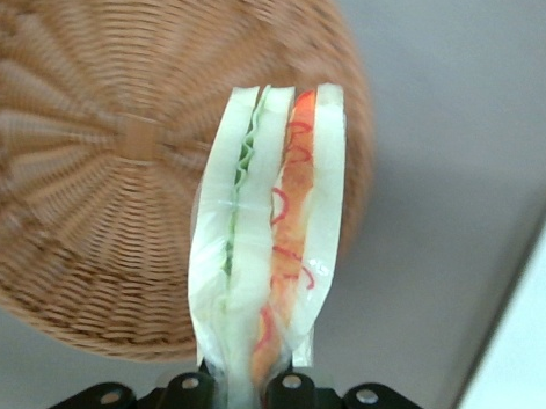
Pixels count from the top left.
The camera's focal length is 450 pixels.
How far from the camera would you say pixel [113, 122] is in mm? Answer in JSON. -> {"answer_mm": 310}
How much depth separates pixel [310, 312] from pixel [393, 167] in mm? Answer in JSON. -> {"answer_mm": 176}
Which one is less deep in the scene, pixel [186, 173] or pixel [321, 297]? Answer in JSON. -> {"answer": "pixel [321, 297]"}
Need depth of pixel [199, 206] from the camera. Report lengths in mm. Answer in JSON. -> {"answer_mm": 143}
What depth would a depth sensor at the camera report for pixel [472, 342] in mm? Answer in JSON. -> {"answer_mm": 336}
